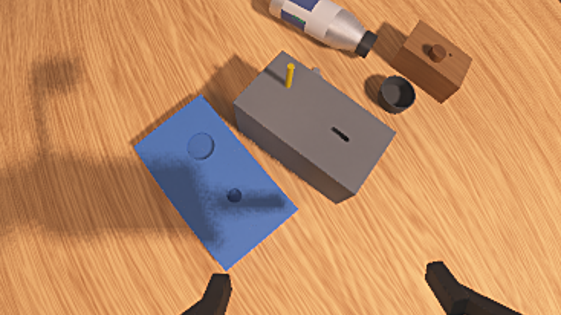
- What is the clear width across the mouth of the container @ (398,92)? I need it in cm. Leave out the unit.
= 3.7
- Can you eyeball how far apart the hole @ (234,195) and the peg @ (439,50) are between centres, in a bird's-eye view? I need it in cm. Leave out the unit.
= 24.5
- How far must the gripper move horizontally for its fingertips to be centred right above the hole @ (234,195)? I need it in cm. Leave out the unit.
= 8.4
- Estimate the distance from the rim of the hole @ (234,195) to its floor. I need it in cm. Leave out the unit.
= 0.6
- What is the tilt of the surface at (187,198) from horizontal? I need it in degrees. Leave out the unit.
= 0
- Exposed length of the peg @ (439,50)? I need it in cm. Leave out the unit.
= 1.0
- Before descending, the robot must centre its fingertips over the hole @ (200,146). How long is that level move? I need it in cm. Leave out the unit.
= 13.7
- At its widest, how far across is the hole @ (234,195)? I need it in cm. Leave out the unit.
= 1.3
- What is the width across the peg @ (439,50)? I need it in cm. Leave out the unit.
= 1.7
